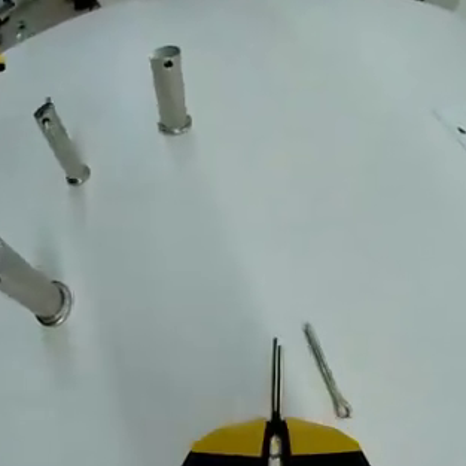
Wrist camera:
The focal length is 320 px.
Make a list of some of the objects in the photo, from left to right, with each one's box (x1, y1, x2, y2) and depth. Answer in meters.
- silver metal cylinder: [34, 98, 91, 185], 0.131 m
- silver metal cylinder: [150, 46, 192, 134], 0.152 m

